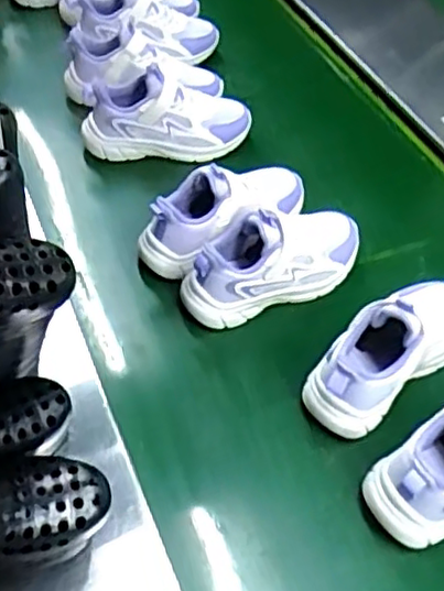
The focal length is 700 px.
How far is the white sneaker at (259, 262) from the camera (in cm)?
78.5
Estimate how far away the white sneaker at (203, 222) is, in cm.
81.8
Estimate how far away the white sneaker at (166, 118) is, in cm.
94.0
